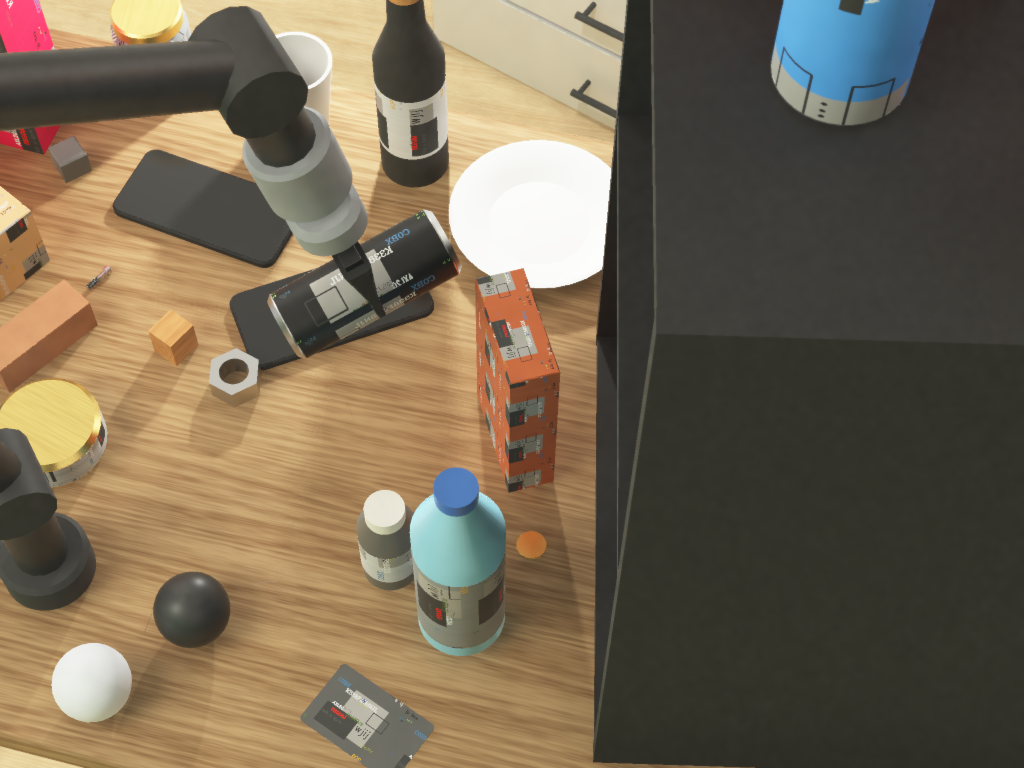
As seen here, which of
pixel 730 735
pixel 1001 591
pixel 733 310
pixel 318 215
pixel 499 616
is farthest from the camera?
pixel 499 616

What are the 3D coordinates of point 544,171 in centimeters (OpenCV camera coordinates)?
(2.9, -18.7, 153.2)

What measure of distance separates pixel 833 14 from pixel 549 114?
1.850 meters

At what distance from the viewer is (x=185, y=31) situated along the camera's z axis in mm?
1519

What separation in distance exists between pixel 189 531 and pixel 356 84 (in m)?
1.381

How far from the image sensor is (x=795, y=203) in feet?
2.632

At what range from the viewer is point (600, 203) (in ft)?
4.965

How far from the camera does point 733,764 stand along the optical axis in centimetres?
126.4

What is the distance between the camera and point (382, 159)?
1529 mm

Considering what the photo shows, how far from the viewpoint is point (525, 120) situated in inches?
101.90

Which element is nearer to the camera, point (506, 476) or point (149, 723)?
point (149, 723)

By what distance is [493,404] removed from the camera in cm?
134.4

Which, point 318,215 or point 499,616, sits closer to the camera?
point 318,215

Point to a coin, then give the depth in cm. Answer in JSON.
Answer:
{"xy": [531, 545], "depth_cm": 135.5}

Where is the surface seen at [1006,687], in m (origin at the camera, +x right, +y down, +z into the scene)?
(0.317, 0.194, 1.116)

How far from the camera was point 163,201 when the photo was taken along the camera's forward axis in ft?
4.964

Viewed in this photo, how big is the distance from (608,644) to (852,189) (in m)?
0.397

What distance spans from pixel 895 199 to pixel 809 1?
102 mm

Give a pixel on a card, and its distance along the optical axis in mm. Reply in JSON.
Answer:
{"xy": [366, 721], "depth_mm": 1283}
